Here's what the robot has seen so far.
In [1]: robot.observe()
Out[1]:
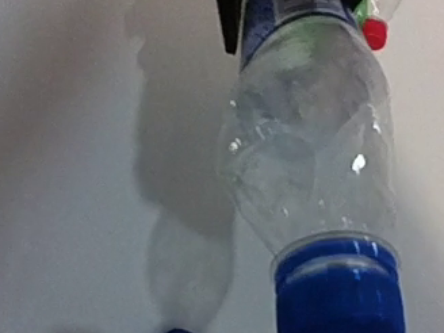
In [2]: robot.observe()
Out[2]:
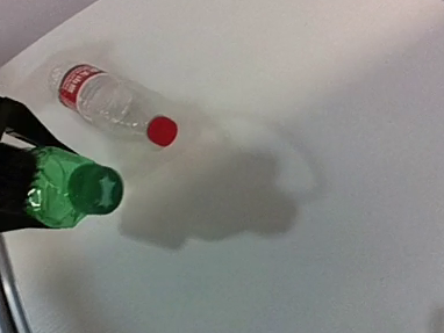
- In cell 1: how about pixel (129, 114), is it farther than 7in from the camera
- yes
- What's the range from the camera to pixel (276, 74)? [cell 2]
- 19in from the camera.
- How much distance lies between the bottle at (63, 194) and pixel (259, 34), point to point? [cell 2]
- roughly 15in
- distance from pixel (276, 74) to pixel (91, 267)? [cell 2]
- 12in or so.
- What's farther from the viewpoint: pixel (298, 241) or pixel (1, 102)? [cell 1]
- Pixel (1, 102) lies farther out.
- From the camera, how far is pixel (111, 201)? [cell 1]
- Estimated at 10in.
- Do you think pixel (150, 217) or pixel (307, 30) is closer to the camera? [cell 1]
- I'd say pixel (307, 30).
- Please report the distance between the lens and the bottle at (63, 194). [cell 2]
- About 10in from the camera.
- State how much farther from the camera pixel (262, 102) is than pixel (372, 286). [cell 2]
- Pixel (262, 102) sits 5in further back.
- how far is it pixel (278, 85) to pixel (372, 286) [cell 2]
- My estimate is 10in.
